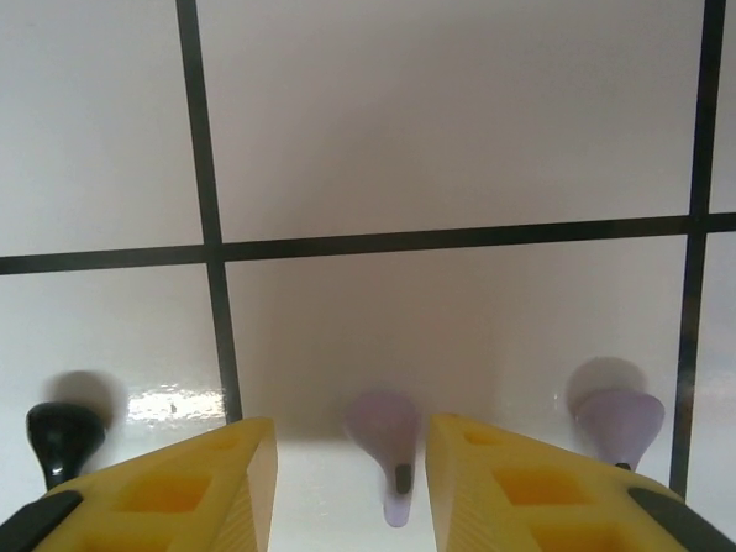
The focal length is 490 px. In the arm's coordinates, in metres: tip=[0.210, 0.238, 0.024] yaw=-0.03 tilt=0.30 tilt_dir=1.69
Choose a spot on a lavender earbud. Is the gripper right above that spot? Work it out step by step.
Lavender earbud: pixel (387, 434)
Going straight down, the gripper lands at: (353, 404)
Error right in the image ≈ 0.007 m
Error up in the image ≈ -0.007 m
Image right, in the arm's axes = (cos(yaw), sin(yaw)) = (cos(-0.03), sin(-0.03)) = (1.000, -0.030)
Image up, in the arm's axes = (-sin(yaw), cos(yaw)) = (0.030, 1.000)
Move = error right · image right + error up · image up = 0.007 · (1.000, -0.030) + (-0.007) · (0.030, 1.000) = (0.007, -0.007) m
Target = tip + move = (0.210, 0.238) + (0.007, -0.007) = (0.217, 0.231) m
Distance to move = √(0.007² + (-0.007)²) = 0.010 m
Lined up (within 0.02 m)? 0.010 < 0.02, so yes
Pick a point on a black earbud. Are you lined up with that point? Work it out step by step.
Black earbud: pixel (63, 434)
Going straight down, the gripper lands at: (353, 404)
Error right in the image ≈ -0.062 m
Error up in the image ≈ -0.003 m
Image right, in the arm's axes = (cos(yaw), sin(yaw)) = (cos(-0.03), sin(-0.03)) = (1.000, -0.030)
Image up, in the arm's axes = (-sin(yaw), cos(yaw)) = (0.030, 1.000)
Move = error right · image right + error up · image up = -0.062 · (1.000, -0.030) + (-0.003) · (0.030, 1.000) = (-0.062, -0.001) m
Target = tip + move = (0.210, 0.238) + (-0.062, -0.001) = (0.148, 0.237) m
Distance to move = √((-0.062)² + (-0.001)²) = 0.062 m
Lined up (within 0.02 m)? 0.062 ≥ 0.02, so no
